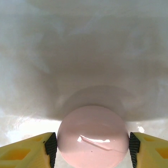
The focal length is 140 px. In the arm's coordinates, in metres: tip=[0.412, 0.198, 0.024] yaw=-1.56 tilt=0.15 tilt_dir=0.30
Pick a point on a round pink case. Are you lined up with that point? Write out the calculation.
Round pink case: pixel (92, 138)
Going straight down, the gripper lands at: (93, 139)
Error right in the image ≈ 0.000 m
Error up in the image ≈ 0.004 m
Image right, in the arm's axes = (cos(yaw), sin(yaw)) = (cos(-1.56), sin(-1.56)) = (0.011, -1.000)
Image up, in the arm's axes = (-sin(yaw), cos(yaw)) = (1.000, 0.011)
Move = error right × image right + error up × image up = 0.000 × (0.011, -1.000) + 0.004 × (1.000, 0.011) = (0.004, 0.000) m
New position = tip + move = (0.412, 0.198) + (0.004, 0.000) = (0.416, 0.198) m
Distance to move = √(0.004² + 0.000²) = 0.004 m
Lined up (within 0.02 m)? 0.004 < 0.02, so yes
